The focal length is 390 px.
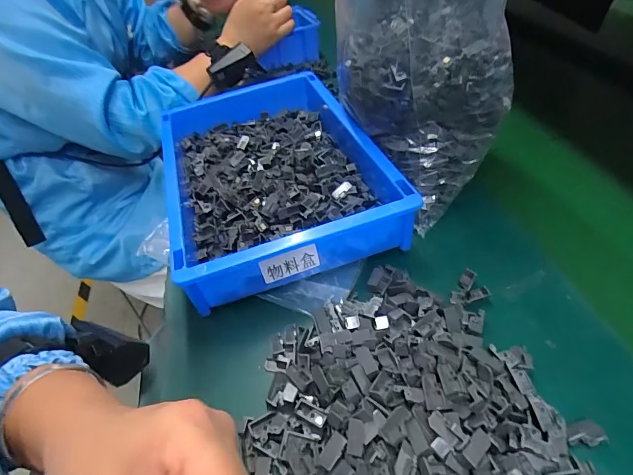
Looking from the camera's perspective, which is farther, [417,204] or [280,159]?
[280,159]

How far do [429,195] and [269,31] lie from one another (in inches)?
15.25

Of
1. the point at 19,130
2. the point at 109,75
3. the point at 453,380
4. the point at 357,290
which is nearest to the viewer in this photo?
the point at 453,380

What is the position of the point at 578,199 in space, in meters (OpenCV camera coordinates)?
(0.272, -0.039, 0.431)

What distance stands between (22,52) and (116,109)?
0.12m

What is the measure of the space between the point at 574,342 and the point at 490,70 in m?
0.23

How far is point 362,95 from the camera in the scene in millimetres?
366

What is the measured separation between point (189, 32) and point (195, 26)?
29 mm

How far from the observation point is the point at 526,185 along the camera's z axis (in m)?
0.45

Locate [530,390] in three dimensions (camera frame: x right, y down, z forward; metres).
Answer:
(0.139, 0.100, 0.267)

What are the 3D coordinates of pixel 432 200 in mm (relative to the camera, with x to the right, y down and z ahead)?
(111, -36, 386)

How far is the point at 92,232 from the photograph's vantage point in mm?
698

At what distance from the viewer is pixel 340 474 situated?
239mm

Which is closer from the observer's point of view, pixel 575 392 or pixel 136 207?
pixel 575 392

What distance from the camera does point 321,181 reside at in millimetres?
400

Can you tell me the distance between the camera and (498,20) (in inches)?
13.75

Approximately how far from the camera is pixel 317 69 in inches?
26.30

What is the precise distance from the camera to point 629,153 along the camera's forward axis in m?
0.58

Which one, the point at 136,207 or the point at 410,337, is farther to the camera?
the point at 136,207

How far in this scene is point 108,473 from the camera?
0.14 meters

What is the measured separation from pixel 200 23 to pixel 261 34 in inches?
10.55

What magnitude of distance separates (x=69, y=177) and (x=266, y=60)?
40.3cm

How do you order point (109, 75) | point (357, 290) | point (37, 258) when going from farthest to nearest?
point (37, 258), point (109, 75), point (357, 290)
